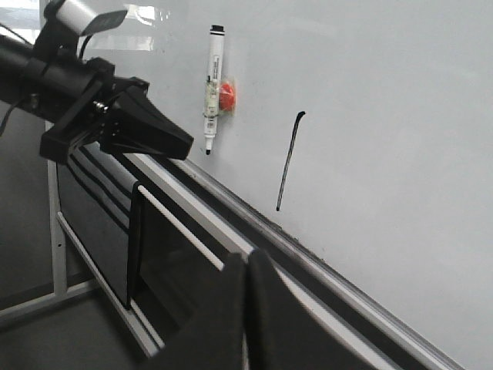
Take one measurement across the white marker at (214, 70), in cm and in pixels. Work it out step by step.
Physical size ≈ 13.9 cm
Endpoints: (208, 154), (218, 25)
Size in pixels = sqrt((218 - 208)^2 + (154 - 25)^2) = 129 px
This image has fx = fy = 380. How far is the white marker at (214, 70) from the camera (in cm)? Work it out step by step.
Depth = focal length * physical size / size in pixels = 380 * 13.9 / 129 = 40.9 cm
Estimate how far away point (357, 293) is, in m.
0.328
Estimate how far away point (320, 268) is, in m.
0.354
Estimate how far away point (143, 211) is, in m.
0.663
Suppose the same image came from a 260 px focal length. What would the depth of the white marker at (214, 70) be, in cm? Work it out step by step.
Depth = focal length * physical size / size in pixels = 260 * 13.9 / 129 = 28.0 cm
